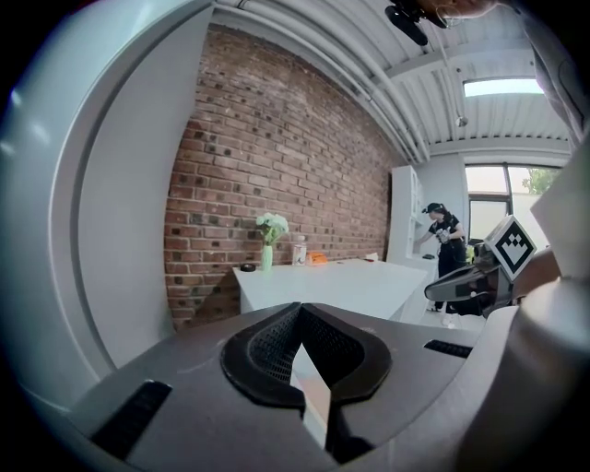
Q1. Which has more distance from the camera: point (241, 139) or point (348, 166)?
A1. point (348, 166)

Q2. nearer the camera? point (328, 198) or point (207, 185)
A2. point (207, 185)

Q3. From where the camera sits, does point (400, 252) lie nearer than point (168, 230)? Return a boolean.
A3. false

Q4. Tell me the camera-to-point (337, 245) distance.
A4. roughly 112 cm

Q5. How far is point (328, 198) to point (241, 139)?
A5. roughly 69 cm

